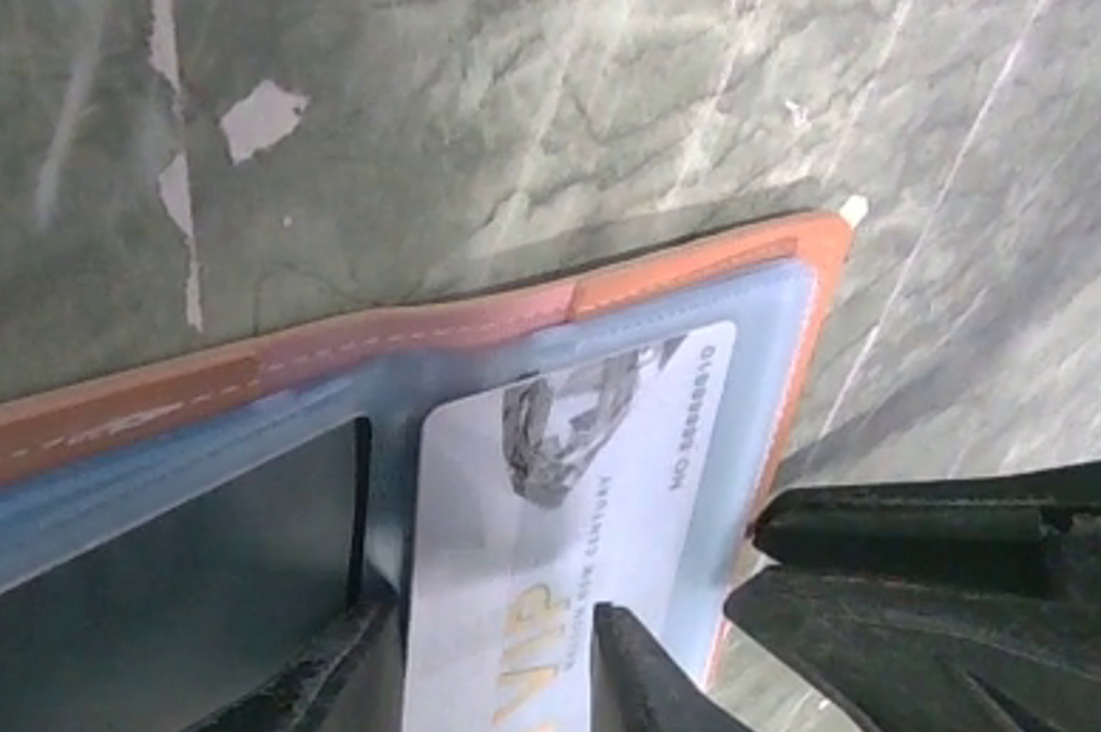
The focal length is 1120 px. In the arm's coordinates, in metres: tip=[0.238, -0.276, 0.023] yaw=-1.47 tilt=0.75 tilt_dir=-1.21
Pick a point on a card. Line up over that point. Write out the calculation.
Card: at (560, 478)
Going straight down, the gripper lands at: (479, 578)
Gap right in the picture ~ 0.015 m
Gap up in the picture ~ 0.010 m
Picture right, in the arm's axes = (cos(yaw), sin(yaw)) = (cos(-1.47), sin(-1.47)) = (0.101, -0.995)
Picture up, in the arm's axes = (-sin(yaw), cos(yaw)) = (0.995, 0.101)
Move = gap right * picture right + gap up * picture up = 0.015 * (0.101, -0.995) + 0.010 * (0.995, 0.101) = (0.011, -0.014) m
Target = tip + move = (0.238, -0.276) + (0.011, -0.014) = (0.249, -0.290) m
Length of the move = sqrt(0.011**2 + (-0.014)**2) = 0.018 m
Already lined up (within 0.02 m)? 0.018 < 0.02, so yes
